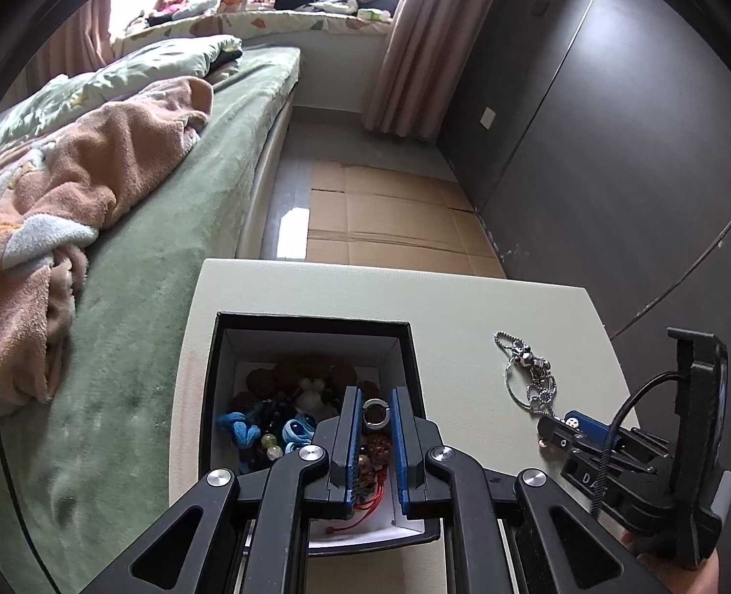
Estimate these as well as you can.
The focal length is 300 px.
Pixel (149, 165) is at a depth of 10.1 inches.
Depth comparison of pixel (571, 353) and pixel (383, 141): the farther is pixel (383, 141).
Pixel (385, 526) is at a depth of 5.5 inches.
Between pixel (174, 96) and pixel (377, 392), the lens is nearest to pixel (377, 392).
